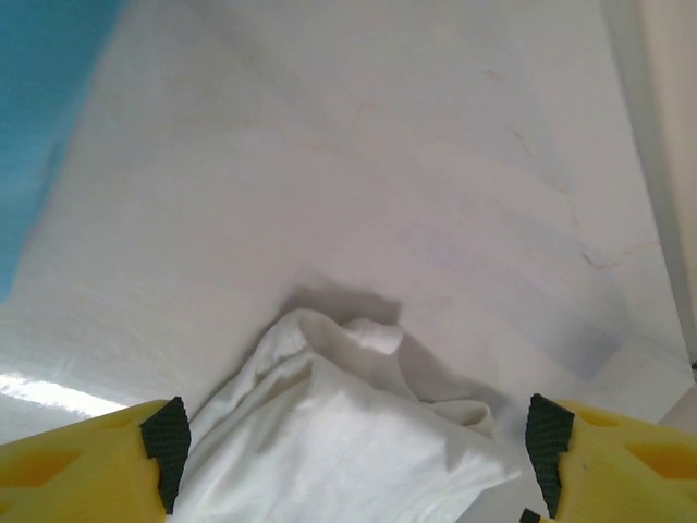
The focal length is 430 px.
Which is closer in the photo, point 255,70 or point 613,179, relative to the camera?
point 255,70

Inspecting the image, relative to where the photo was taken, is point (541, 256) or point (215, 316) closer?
point (215, 316)

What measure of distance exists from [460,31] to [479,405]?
0.850 feet

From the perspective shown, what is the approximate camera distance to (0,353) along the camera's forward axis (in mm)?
149

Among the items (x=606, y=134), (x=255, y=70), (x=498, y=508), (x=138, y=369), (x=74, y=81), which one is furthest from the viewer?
(x=498, y=508)

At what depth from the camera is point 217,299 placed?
0.181 m

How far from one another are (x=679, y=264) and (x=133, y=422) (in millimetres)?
494

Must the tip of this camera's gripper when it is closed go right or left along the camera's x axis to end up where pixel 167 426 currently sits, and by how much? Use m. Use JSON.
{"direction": "left", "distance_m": 0.038}

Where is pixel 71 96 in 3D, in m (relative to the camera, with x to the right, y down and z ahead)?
(-0.075, -0.045, 0.115)

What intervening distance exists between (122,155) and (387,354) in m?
0.167

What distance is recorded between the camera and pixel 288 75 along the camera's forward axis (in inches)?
6.01

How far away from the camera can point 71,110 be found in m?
0.119

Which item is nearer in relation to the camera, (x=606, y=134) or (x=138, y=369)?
(x=138, y=369)

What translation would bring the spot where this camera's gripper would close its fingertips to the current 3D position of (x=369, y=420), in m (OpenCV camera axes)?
(0.009, 0.044, 0.120)

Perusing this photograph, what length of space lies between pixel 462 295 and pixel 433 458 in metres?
0.097

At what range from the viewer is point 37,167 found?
0.367 ft

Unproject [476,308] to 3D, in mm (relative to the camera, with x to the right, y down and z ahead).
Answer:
(82, 31, 276)

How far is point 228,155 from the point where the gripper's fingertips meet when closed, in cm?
10.6

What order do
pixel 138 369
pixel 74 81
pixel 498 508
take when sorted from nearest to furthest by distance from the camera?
pixel 74 81
pixel 138 369
pixel 498 508

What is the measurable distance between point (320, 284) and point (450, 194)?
0.080 meters

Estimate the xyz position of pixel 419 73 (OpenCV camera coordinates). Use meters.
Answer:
(0.029, -0.078, 0.177)

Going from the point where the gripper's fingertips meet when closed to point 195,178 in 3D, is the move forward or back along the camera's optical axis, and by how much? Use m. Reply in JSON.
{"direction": "forward", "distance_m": 0.060}

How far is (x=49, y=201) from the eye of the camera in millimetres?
134

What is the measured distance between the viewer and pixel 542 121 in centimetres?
22.6

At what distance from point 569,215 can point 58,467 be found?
29.0 cm

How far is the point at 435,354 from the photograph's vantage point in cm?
27.7

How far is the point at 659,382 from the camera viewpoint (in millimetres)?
574
